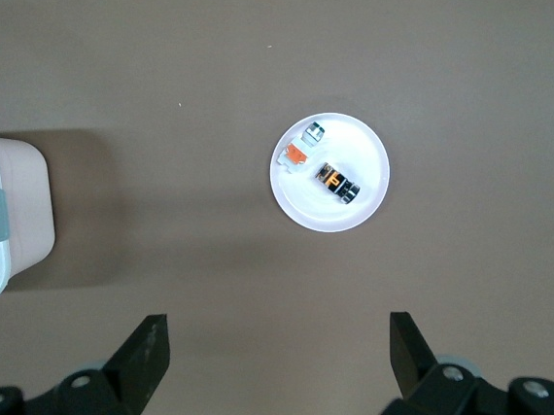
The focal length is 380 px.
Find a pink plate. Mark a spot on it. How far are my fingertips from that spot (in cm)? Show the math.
Where the fingertips would meet: at (278, 320), depth: about 16.4 cm
Pink plate: at (365, 157), depth: about 59.2 cm
Ahead = object depth - fingertip depth = 59.2 - 16.4 = 42.8 cm
Right of the fingertips: about 10.9 cm
Down from the fingertips: about -10.0 cm
Straight-line distance = sqrt(ahead^2 + right^2 + down^2) = sqrt(42.8^2 + 10.9^2 + (-10.0)^2) = 45.3 cm
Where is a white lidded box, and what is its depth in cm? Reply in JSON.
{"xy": [19, 211], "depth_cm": 50.7}
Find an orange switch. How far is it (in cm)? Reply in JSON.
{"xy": [336, 183], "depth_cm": 56.5}
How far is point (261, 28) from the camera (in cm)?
57.9
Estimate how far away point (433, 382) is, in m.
0.101
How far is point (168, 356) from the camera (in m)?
0.153
